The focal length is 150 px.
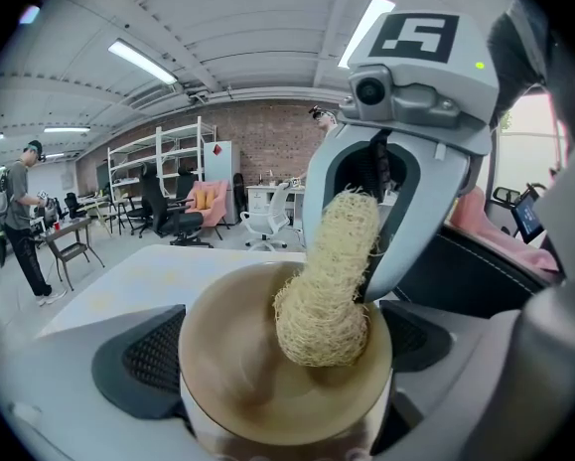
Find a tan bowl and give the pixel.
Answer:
[274,391]

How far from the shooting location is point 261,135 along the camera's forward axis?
8.992 ft

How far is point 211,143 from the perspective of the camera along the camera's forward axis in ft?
7.35

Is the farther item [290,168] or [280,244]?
[290,168]

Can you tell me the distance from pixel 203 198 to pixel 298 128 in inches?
87.96

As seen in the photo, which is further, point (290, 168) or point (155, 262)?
point (290, 168)

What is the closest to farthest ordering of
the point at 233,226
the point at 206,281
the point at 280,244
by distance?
1. the point at 206,281
2. the point at 280,244
3. the point at 233,226

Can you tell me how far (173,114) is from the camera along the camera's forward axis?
2494 mm

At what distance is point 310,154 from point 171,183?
3.08 meters

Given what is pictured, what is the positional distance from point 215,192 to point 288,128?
74.66 inches

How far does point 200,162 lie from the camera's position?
232.6 centimetres

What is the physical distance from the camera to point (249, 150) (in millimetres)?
2843

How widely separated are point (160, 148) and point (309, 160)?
3020 mm

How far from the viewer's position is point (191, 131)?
2.34m

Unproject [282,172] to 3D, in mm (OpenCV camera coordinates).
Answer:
(-103, -1198, 2969)

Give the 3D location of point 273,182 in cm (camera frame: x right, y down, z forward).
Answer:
(-27.8, -96.5, 291.0)

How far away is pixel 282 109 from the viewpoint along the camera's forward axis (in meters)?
2.55

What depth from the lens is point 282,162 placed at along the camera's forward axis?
2.91 m
